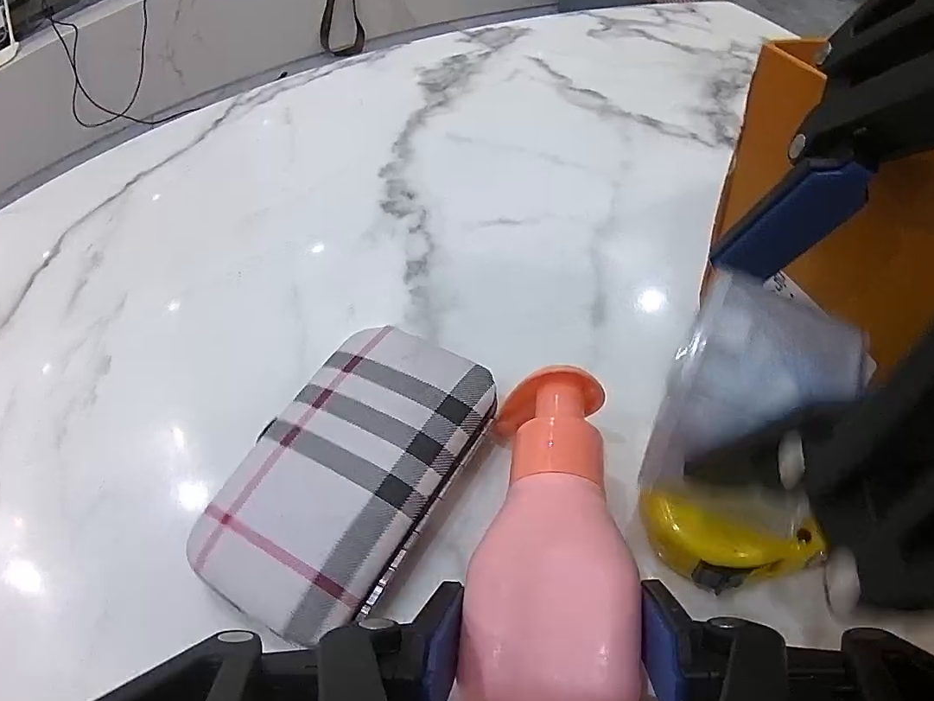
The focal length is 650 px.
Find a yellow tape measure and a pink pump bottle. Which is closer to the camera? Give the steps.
Yellow tape measure: at (727, 537), depth ≈ 17.2 cm
Pink pump bottle: at (549, 602), depth ≈ 13.1 cm
Depths: 13.1 < 17.2
Closer: pink pump bottle
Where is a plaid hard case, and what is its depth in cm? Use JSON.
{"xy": [348, 481], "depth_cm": 17.6}
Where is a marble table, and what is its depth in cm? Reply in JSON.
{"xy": [295, 212], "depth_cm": 28.0}
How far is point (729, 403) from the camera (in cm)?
14.1
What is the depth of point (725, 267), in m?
0.165
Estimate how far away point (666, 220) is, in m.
0.282
